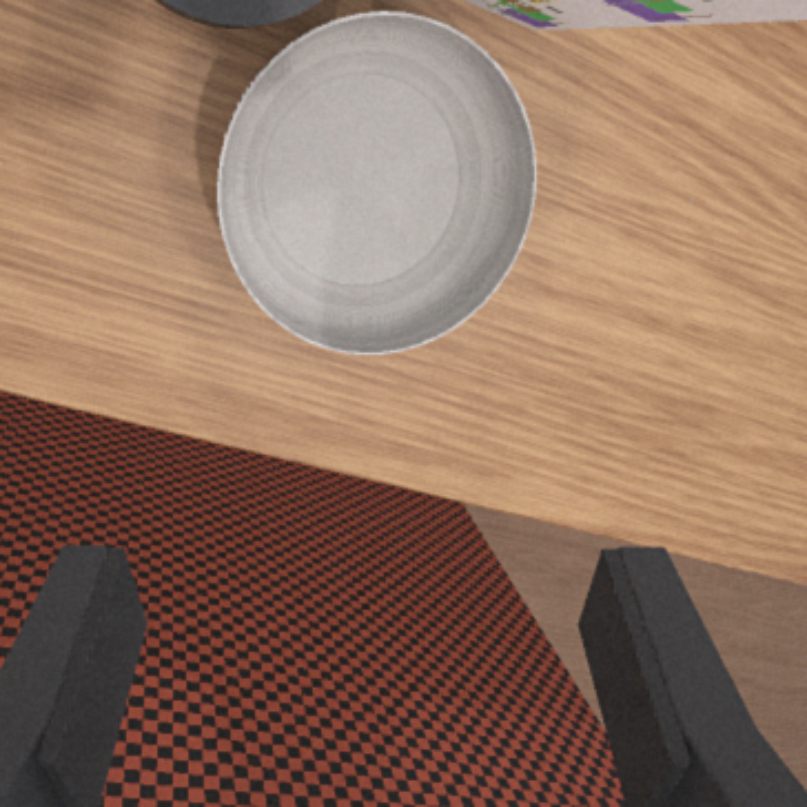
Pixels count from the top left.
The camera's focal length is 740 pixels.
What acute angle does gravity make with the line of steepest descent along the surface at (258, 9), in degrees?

Around 90 degrees

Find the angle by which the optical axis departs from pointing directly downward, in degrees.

Around 30 degrees

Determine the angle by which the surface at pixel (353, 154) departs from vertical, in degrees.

Around 90 degrees

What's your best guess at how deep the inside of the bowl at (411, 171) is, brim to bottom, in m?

Around 0.033 metres

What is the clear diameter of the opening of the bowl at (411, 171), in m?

Around 0.115 metres

